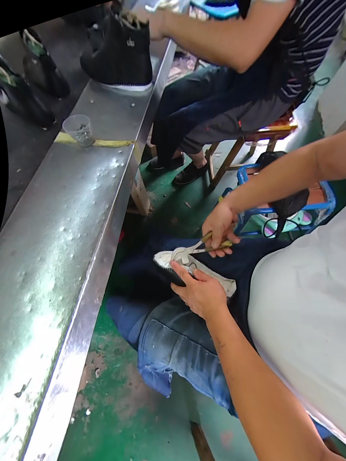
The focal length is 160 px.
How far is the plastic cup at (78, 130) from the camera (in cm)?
42.5
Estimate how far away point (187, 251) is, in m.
0.418
